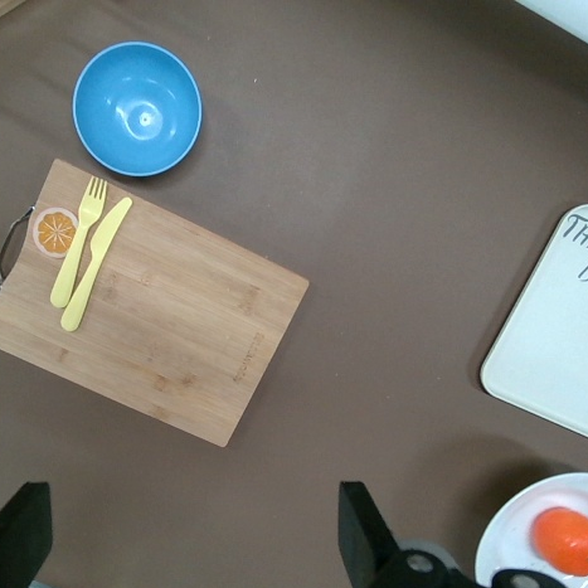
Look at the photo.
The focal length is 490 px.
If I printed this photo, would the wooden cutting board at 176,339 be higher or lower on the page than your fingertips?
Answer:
higher
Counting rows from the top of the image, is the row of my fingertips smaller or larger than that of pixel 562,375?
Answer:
larger
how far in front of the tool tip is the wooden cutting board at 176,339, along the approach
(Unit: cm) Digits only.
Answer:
42.9
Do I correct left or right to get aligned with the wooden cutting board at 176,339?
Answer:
left
